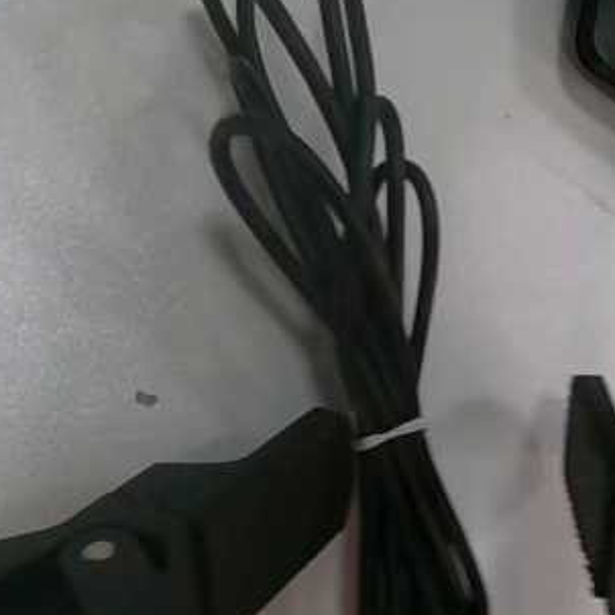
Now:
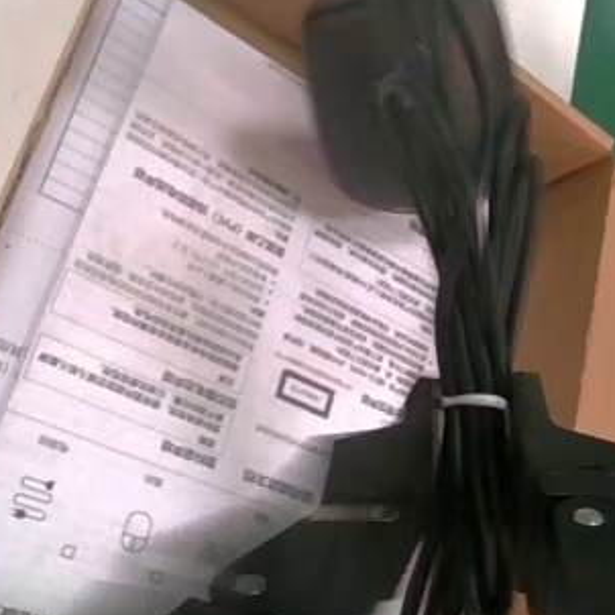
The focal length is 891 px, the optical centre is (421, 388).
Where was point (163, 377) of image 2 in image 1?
out of view
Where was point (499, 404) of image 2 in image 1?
on the gripper
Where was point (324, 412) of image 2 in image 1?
out of view
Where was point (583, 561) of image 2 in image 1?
on the gripper
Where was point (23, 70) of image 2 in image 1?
out of view
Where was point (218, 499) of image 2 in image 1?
out of view
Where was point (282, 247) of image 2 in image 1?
out of view
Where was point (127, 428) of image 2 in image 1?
out of view
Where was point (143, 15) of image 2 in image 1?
out of view
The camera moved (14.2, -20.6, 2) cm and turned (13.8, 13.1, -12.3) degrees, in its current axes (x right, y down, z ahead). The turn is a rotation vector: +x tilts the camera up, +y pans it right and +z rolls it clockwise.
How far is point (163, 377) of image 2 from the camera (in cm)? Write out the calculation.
Match in image 1: out of view, so can't triangulate
Depth by eye ≈ 25.8 cm
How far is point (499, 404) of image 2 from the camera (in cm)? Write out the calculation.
Match in image 1: it moves with the camera, so can't triangulate
Depth by eye ≈ 14.5 cm
